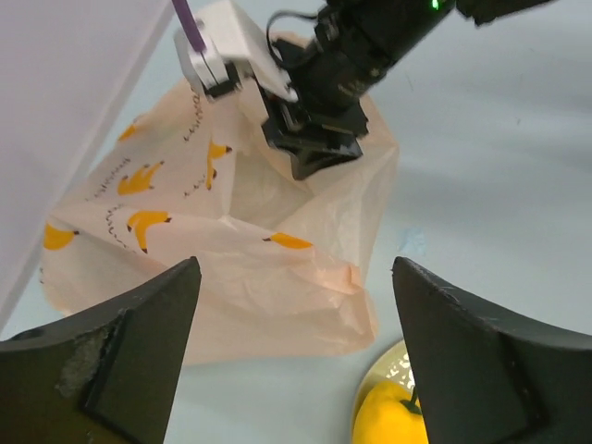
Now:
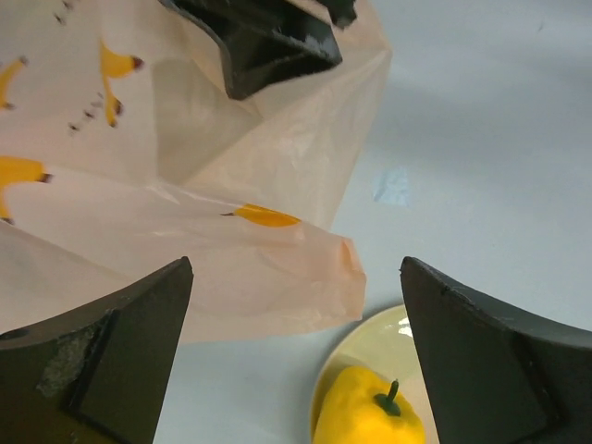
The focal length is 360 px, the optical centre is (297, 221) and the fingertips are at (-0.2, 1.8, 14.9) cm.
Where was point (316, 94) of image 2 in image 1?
[350, 177]
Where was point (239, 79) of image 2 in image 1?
[301, 169]
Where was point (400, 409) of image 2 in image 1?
[420, 410]
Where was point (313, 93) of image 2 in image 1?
[347, 176]
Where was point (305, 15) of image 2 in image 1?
[338, 133]
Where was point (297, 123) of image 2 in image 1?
[337, 197]
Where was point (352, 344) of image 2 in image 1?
[384, 366]
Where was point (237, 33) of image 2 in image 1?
[302, 152]
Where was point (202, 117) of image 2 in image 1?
[270, 195]
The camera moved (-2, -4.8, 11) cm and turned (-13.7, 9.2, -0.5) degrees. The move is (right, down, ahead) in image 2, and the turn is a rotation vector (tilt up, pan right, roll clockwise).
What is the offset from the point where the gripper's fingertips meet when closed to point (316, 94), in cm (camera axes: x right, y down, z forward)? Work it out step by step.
Match in image 1: (350, 177)
Lens distortion: small
With the camera's turn undone = (350, 177) rotated by (13.7, -9.2, 0.5) degrees = (294, 86)
Disparity in x = 294 - 316 = -22 px
Pixels from centre = 294 - 297 = -3 px
Depth = (focal length * move right - pixels from centre * move ahead) / disparity = (360 * (-2) - (-3) * 11) / (-22) = (-720 - (-33)) / (-22) = -687 / (-22) = 31.2 cm
Right of the camera = (x - centre x) * depth / focal length = (316 - 297) * 31.2 / 360 = 1.6 cm
Down from the camera = (y - centre y) * depth / focal length = (94 - 221) * 31.2 / 360 = -11.0 cm
Offset = (right, down, depth) - fingertips = (1.6, -11.0, 31.2) - (-0.2, 1.8, 14.9) = (1.8, -12.8, 16.3) cm
Between the fingers? no
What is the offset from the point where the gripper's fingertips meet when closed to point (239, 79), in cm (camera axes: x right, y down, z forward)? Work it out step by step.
Match in image 1: (301, 169)
Lens distortion: small
With the camera's turn undone = (301, 169) rotated by (13.7, -9.2, 0.5) degrees = (242, 75)
Disparity in y = 75 - 79 = -4 px, too small to triangulate
Depth by eye ≈ 20.5 cm
Right of the camera = (x - centre x) * depth / focal length = (239 - 297) * 20.5 / 360 = -3.3 cm
Down from the camera = (y - centre y) * depth / focal length = (79 - 221) * 20.5 / 360 = -8.1 cm
Offset = (right, down, depth) - fingertips = (-3.3, -8.1, 20.5) - (-0.2, 1.8, 14.9) = (-3.1, -9.9, 5.6) cm
Between the fingers? no
